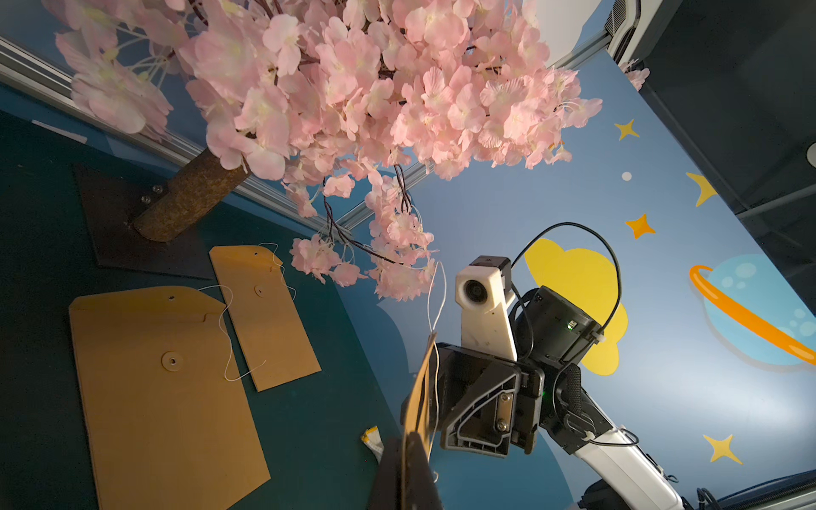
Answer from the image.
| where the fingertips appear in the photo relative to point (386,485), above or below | Above. |
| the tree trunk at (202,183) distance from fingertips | 38.9 centimetres. |
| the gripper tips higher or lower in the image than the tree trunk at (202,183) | Lower. |
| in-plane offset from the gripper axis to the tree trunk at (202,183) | Left: 24.6 centimetres, up: 2.6 centimetres. |
